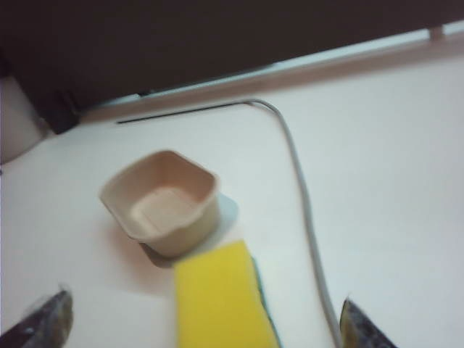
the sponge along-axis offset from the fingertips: 3.6 inches
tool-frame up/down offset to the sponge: Down by 5.2 inches
